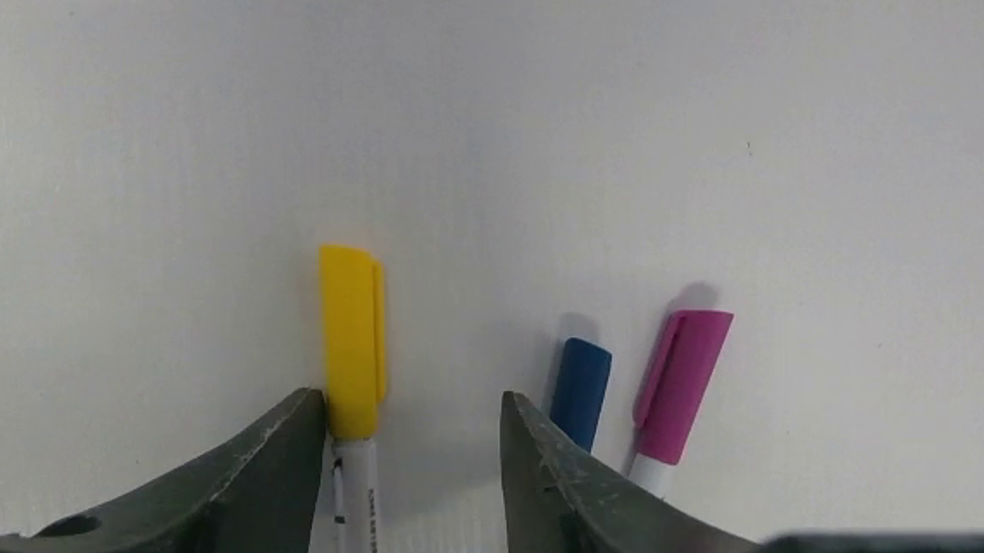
If something were placed exactly halfway between the magenta cap at (693, 333) and the yellow cap at (354, 304), would it appear to the right of the magenta cap at (693, 333)? Format: JSON
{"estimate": "no"}
Is the yellow cap at (354, 304) the wrong answer to 'which is more to the right in this image, the yellow cap at (354, 304) or the blue cap at (586, 364)?'
Format: JSON
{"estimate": "yes"}
Suppose the picture were reflected as in a mirror. Where would the magenta cap at (693, 333) sit relative to the gripper, left or right? Format: JSON
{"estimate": "left"}
